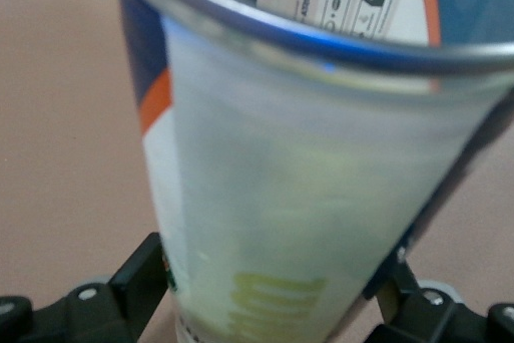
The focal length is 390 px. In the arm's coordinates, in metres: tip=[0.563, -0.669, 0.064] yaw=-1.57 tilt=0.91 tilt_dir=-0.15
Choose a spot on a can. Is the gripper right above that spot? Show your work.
Can: pixel (304, 122)
Going straight down, the gripper lands at: (257, 315)
Gap right in the picture: about -0.007 m (measured parallel to the ground, though from here the point appears right of the landing spot)
Gap up in the picture: about -0.026 m (measured parallel to the ground, though from here the point appears above the landing spot)
Picture right, in the arm's axes = (cos(yaw), sin(yaw)) = (cos(-1.57), sin(-1.57)) = (0.001, -1.000)
Picture up, in the arm's axes = (-sin(yaw), cos(yaw)) = (1.000, 0.001)
Move = gap right * picture right + gap up * picture up = -0.007 * (0.001, -1.000) + (-0.026) * (1.000, 0.001) = (-0.026, 0.007) m
Target = tip + move = (0.563, -0.669) + (-0.026, 0.007) = (0.537, -0.662) m
Distance to move = sqrt((-0.026)^2 + 0.007^2) = 0.027 m
Lined up (within 0.02 m)? 0.027 >= 0.02, so no
